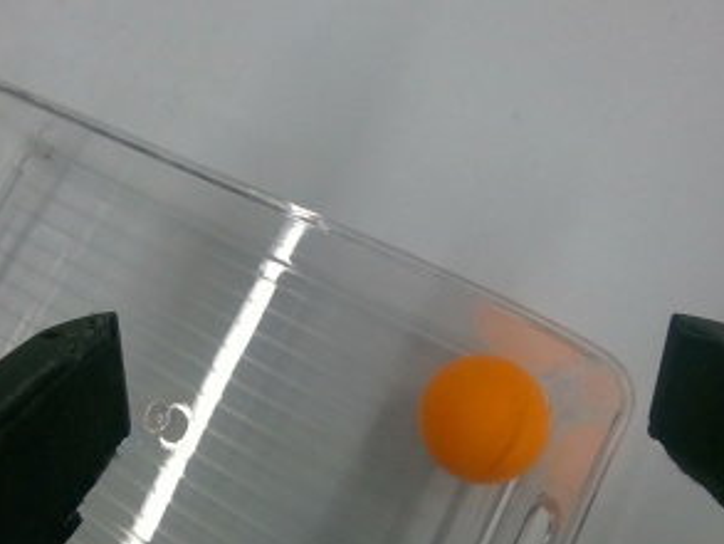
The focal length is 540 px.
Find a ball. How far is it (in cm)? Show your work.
Pixel: (485, 416)
Opposite edges: (418, 419), (549, 419)
Apparent size = 549 - 418 = 131 px
True size ≈ 3.9 cm
Distance from the camera = focal length × true size / apparent size = 540 × 3.9 / 131 = 16.1 cm
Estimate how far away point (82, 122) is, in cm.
24.9
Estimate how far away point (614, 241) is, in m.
0.20
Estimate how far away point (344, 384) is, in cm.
20.8
